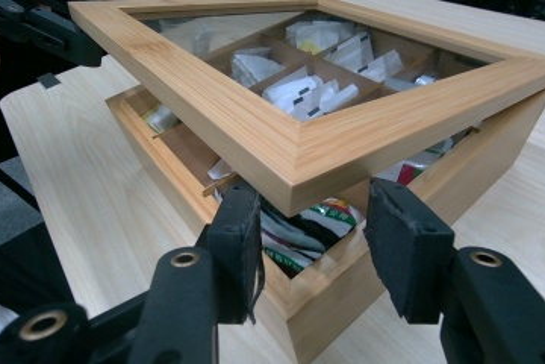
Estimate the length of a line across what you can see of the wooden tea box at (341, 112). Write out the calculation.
Actual size ≈ 29.5 cm
Opposite edges: (115, 118), (542, 108)
Size in pixels = √((542 - 115)² + (118 - 108)²) = 427 px
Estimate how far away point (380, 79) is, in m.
0.262
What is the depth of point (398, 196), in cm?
8.5
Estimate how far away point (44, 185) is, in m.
0.310
